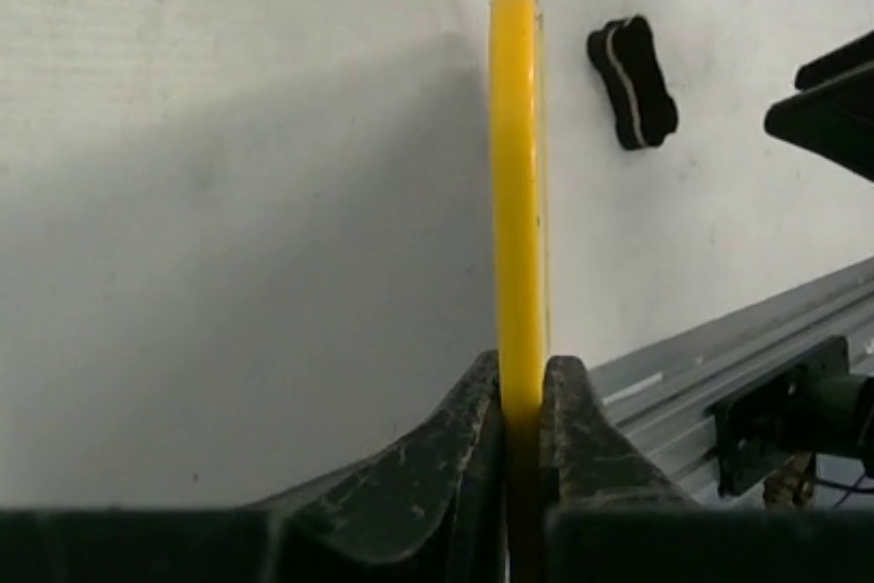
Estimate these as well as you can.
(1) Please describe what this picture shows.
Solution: The picture shows a dark gripper grasping a long yellow object above a white surface, with a black object bearing a light stripe lying nearby, another dark gripper-like part at the right edge, and a metal rail at the lower right.
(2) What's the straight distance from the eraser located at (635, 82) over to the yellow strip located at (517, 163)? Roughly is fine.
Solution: The distance separating the eraser located at (635, 82) and the yellow strip located at (517, 163) is roughly 37 cm.
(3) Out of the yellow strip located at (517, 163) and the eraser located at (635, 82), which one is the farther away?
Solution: When the yellow strip located at (517, 163) and the eraser located at (635, 82) are compared by camera distance, the farther is the eraser.
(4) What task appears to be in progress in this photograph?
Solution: A robotic gripper appears to be holding a yellow object over a white surface.
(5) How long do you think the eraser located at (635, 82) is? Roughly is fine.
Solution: The estimated length of the eraser located at (635, 82) is 7 cm.
